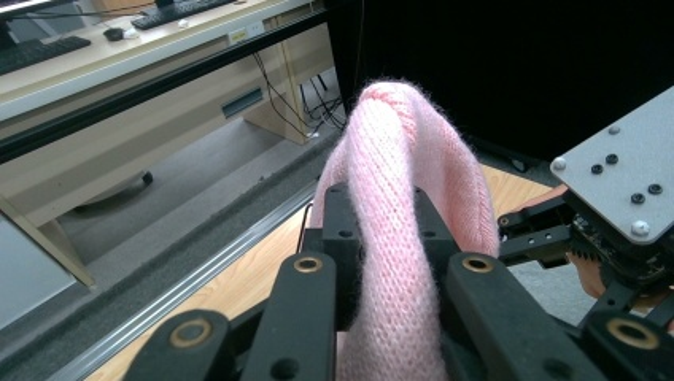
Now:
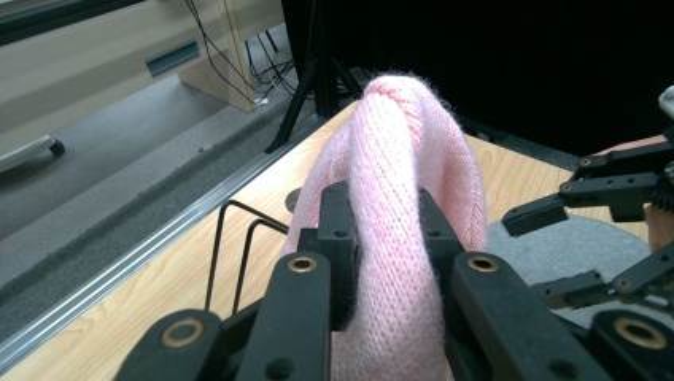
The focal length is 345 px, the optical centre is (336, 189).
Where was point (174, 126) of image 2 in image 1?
[239, 158]
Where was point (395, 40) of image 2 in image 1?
[431, 79]
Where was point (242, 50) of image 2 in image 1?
[297, 92]
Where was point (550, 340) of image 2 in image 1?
on the gripper
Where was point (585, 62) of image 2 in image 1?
[608, 94]
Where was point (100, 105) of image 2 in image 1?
[186, 143]
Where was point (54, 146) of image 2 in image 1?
[146, 176]
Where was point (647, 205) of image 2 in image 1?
moved
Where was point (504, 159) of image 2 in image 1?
[508, 182]
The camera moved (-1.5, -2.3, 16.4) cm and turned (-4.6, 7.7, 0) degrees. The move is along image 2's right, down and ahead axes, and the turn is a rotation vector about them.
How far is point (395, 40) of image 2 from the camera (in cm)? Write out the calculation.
In image 1: (431, 79)
Lens distortion: small
Without the rotation = (431, 79) rotated by (4.6, -7.7, 0) degrees = (385, 51)
Parallax in y = 51 - 40 = 11 px
Pixels from centre = 51 - 189 = -138 px
Depth = (focal length * move down - pixels from centre * move ahead) / parallax = (345 * (-2.3) - (-138) * 16.4) / 11 = (-793.5 - (-2263.2)) / 11 = 1469.7 / 11 = 133.6 cm
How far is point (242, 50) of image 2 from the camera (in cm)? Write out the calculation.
In image 1: (297, 92)
Lens distortion: small
Without the rotation = (297, 92) rotated by (4.6, -7.7, 0) degrees = (247, 58)
Parallax in y = 58 - 50 = 8 px, too small to triangulate
Depth by eye ≈ 151.7 cm
